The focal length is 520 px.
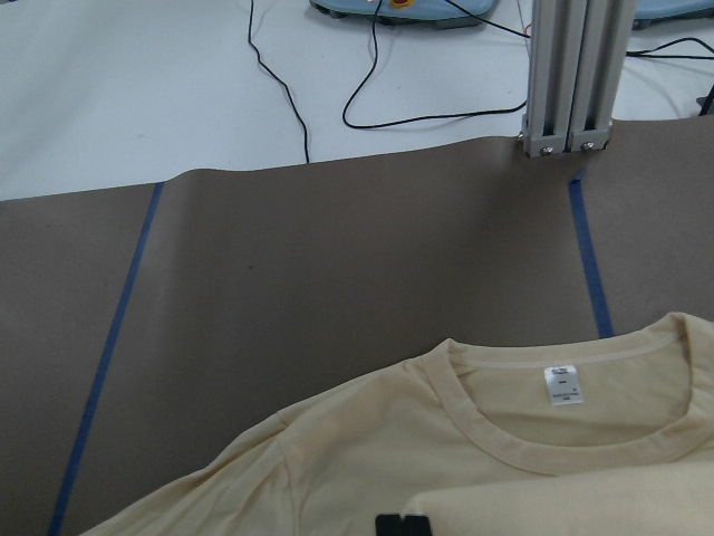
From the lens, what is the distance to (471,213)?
43.5 cm

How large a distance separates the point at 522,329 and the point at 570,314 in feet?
0.118

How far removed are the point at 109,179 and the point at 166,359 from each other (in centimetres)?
40.9

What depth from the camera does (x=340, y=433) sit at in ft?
1.187

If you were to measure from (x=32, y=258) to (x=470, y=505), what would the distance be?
1.673 feet

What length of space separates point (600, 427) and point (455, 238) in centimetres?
17.5

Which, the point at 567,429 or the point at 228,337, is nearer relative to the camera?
the point at 567,429

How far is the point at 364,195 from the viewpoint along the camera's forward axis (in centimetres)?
47.2

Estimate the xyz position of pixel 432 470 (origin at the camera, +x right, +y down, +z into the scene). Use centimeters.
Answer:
(4.8, 13.3, 33.7)

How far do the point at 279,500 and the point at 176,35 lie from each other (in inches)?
32.42

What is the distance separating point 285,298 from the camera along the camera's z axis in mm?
433

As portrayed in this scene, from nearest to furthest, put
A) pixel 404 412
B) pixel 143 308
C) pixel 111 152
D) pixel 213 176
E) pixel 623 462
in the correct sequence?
pixel 623 462 → pixel 404 412 → pixel 143 308 → pixel 213 176 → pixel 111 152

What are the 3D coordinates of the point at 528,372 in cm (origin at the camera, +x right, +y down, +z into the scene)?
(11.7, 7.3, 35.6)

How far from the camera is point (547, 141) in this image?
429mm

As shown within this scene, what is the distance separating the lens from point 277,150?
2.253 ft

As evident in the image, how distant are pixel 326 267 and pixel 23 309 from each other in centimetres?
30.0

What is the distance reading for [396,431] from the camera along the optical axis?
355 millimetres

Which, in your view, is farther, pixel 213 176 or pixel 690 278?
pixel 213 176

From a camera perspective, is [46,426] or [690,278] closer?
[690,278]

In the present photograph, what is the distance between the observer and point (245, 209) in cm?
49.6

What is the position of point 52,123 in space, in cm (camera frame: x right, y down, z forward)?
(-49.5, -23.1, 83.3)

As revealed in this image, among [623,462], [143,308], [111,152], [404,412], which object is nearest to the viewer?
[623,462]

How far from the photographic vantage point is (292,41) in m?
0.807
